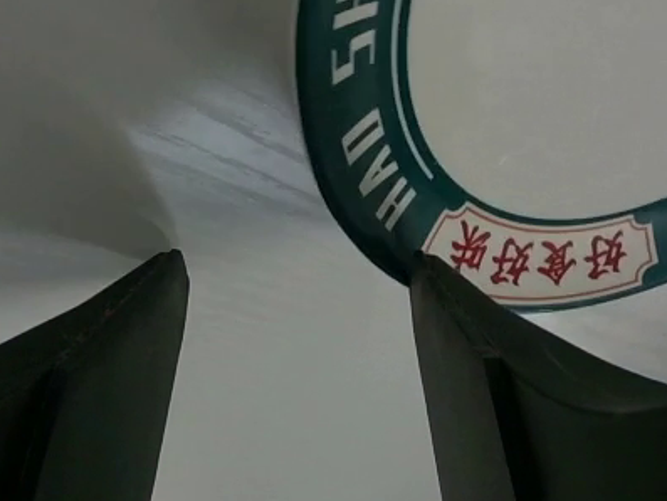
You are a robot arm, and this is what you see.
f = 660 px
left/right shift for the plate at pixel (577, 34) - right 2.4 in
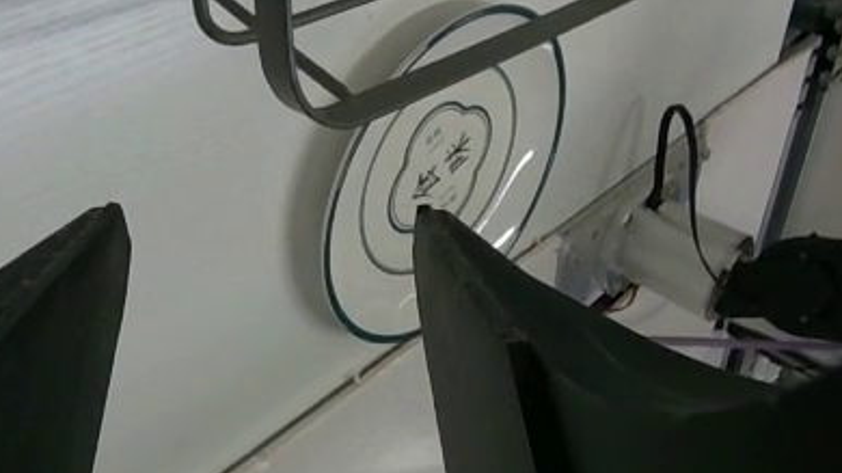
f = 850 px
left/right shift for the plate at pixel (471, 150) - right 3.8 in
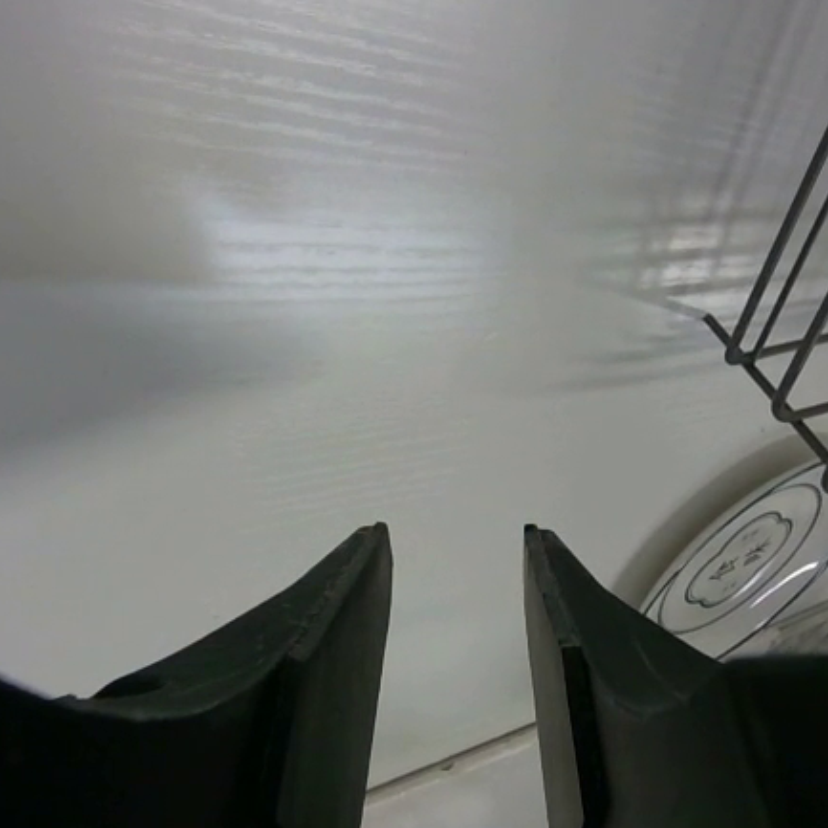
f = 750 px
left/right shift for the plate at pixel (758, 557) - right 6.5 in
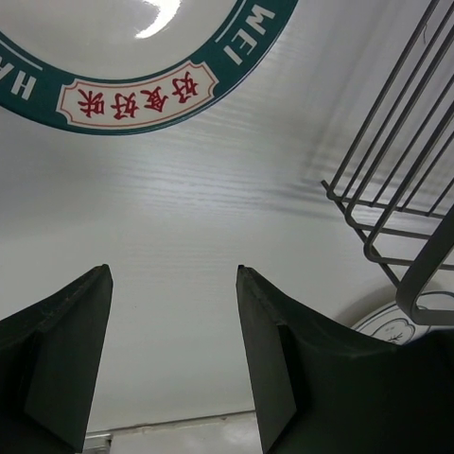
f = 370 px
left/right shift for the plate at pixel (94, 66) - left 1.5 in
